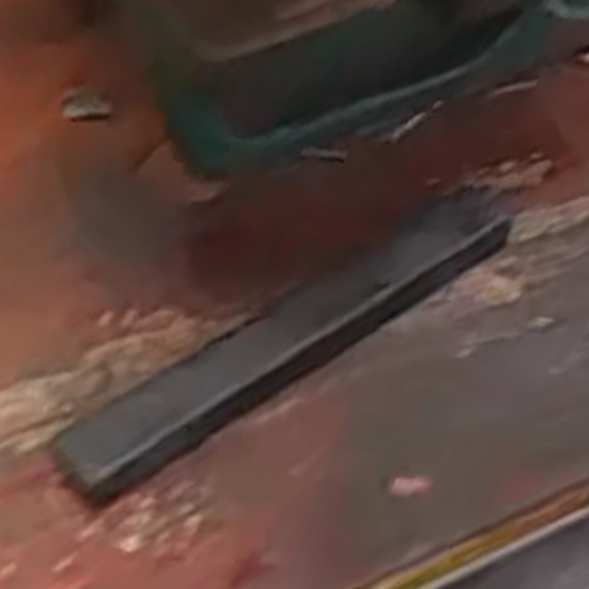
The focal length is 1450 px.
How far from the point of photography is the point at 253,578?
36.5 cm

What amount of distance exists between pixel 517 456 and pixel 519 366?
0.033 metres

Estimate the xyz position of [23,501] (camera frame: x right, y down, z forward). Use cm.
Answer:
(-7.2, 5.5, 38.3)

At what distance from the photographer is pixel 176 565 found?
1.213 ft

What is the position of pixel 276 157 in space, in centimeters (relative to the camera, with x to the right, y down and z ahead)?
(-0.6, -4.4, 46.8)

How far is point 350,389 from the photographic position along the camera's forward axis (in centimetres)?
40.4

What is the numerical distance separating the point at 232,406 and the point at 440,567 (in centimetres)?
7.2

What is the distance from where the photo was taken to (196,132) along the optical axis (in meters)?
0.463

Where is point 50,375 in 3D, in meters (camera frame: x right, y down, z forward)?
(-0.069, 0.023, 0.413)

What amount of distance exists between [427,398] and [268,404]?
4.4 cm

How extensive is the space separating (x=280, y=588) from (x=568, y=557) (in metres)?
0.092

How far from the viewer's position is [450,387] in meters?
0.405

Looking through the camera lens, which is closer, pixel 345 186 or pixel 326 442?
pixel 326 442

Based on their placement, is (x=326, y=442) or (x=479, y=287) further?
(x=479, y=287)

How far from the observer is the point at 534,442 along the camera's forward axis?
392 millimetres

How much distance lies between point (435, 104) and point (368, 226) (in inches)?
2.08

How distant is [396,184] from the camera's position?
0.473 metres

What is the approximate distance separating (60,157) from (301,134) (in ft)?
0.263

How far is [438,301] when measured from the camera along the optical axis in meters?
0.425

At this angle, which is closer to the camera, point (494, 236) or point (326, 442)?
point (326, 442)

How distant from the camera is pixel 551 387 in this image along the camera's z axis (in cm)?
40.6
